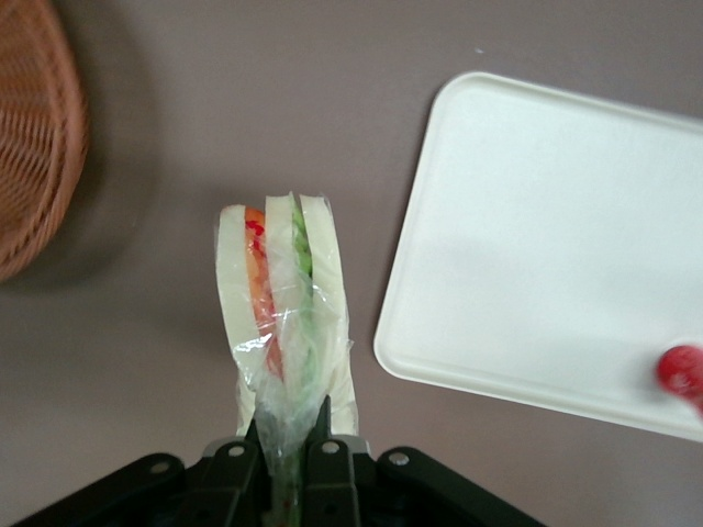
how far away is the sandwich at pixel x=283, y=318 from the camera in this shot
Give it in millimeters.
Approximately 156 millimeters.
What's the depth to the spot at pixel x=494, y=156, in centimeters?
34.9 centimeters or so.
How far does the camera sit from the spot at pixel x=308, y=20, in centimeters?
Estimated at 33.0 centimeters.
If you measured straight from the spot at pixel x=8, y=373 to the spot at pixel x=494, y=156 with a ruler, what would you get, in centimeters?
Close to 50.4 centimeters.
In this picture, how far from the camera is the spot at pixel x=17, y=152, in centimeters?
Around 34.9 centimeters.
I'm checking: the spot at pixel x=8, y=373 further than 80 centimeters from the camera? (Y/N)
N
